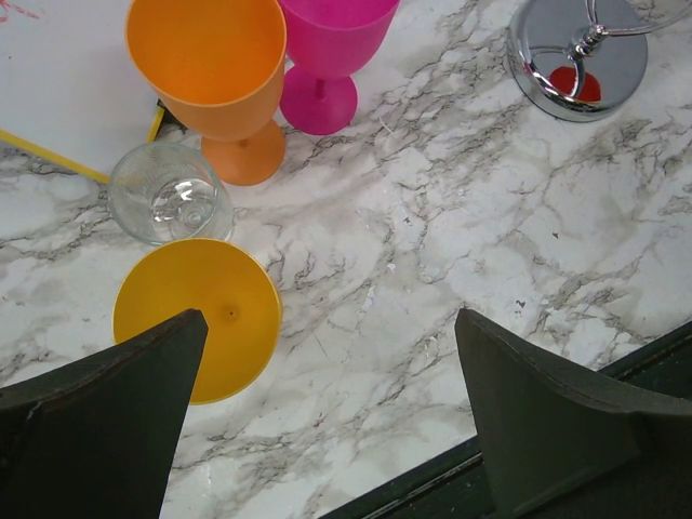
[request] How far into the scene is the spot at x=554, y=410, counting from the camera?
[reply] Its depth is about 8.0 cm.
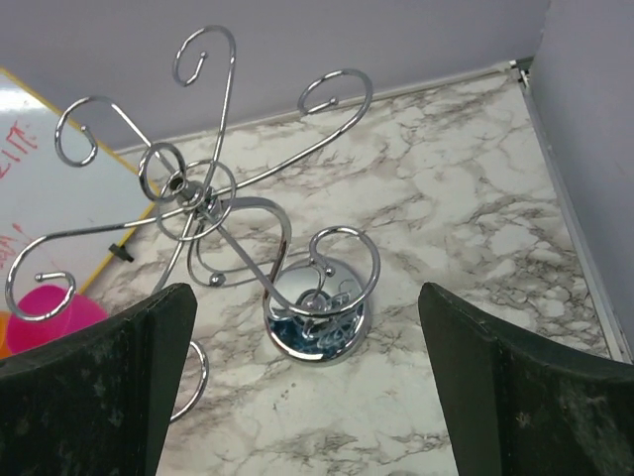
[request] How far into the scene is the spot at x=141, y=264, counting from the camera?
[reply] Its depth is about 62.8 cm.
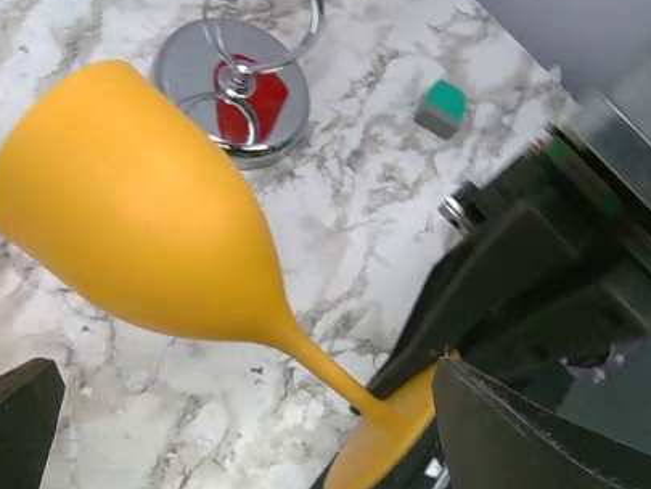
[request] How far into the scene is the spot at x=563, y=245, counting from the camera?
[reply] Its depth is about 18.7 cm.
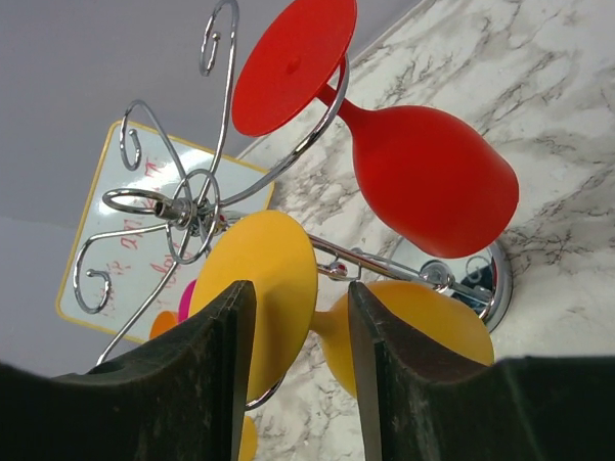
[request] How far into the scene is the spot at x=205, y=334, counting from the camera?
[reply] Its depth is about 9.3 cm.
